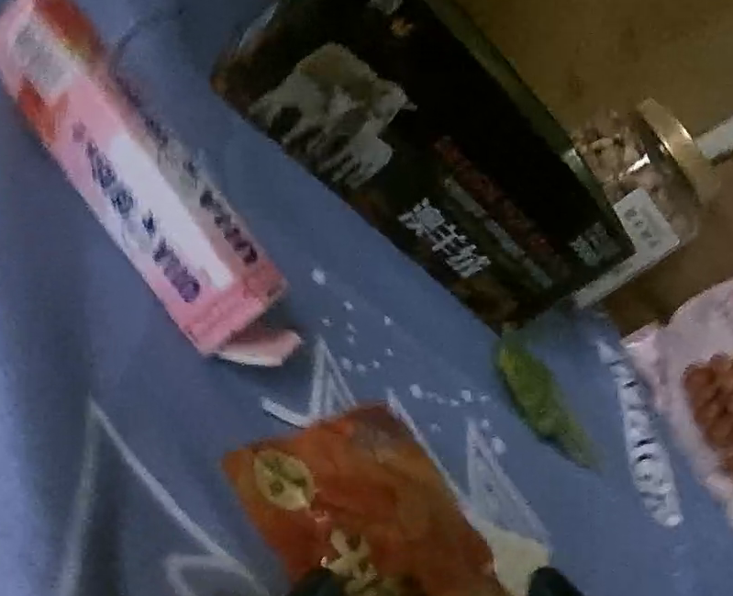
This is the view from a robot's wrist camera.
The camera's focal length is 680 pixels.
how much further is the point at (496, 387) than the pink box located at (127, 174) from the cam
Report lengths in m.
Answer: 0.135 metres.
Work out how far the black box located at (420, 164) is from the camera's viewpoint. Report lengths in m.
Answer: 0.280 metres.
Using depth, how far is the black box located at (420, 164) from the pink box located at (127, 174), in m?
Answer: 0.145 metres.
